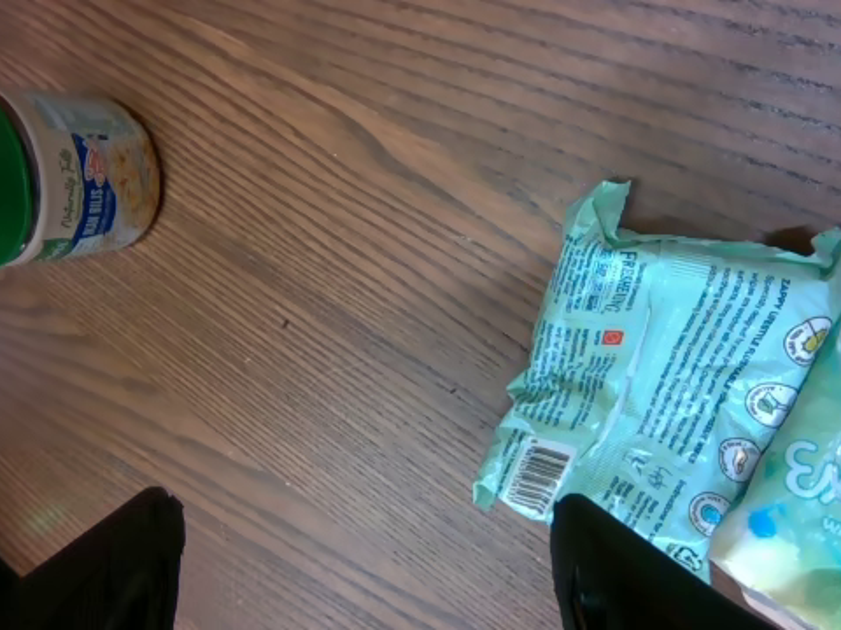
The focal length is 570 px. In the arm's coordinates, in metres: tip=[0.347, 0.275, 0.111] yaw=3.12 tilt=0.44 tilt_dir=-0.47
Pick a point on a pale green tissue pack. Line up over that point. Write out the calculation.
Pale green tissue pack: pixel (685, 324)
Spot straight below the gripper: (510, 339)
Offset right in the image ~ 0.051 m
Offset up in the image ~ 0.019 m
Image right, in the arm's axes = (cos(yaw), sin(yaw)) = (cos(3.12), sin(3.12)) = (-1.000, 0.022)
Image up, in the arm's axes = (-sin(yaw), cos(yaw)) = (-0.022, -1.000)
Move = offset right * image right + offset up * image up = 0.051 * (-1.000, 0.022) + 0.019 * (-0.022, -1.000) = (-0.051, -0.018) m
Goal = tip + move = (0.347, 0.275) + (-0.051, -0.018) = (0.296, 0.257) m
Length of the move = sqrt((-0.051)**2 + (-0.018)**2) = 0.054 m
Lined up already (within 0.02 m)? 0.054 >= 0.02, so no
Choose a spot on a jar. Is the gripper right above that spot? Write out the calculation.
Jar: pixel (4, 177)
Spot straight below the gripper: (510, 339)
Offset right in the image ~ -0.153 m
Offset up in the image ~ 0.055 m
Image right, in the arm's axes = (cos(yaw), sin(yaw)) = (cos(3.12), sin(3.12)) = (-1.000, 0.022)
Image up, in the arm's axes = (-sin(yaw), cos(yaw)) = (-0.022, -1.000)
Move = offset right * image right + offset up * image up = -0.153 * (-1.000, 0.022) + 0.055 * (-0.022, -1.000) = (0.152, -0.058) m
Goal = tip + move = (0.347, 0.275) + (0.152, -0.058) = (0.499, 0.217) m
Length of the move = sqrt(0.152**2 + (-0.058)**2) = 0.163 m
Lined up (within 0.02 m)? 0.163 >= 0.02, so no
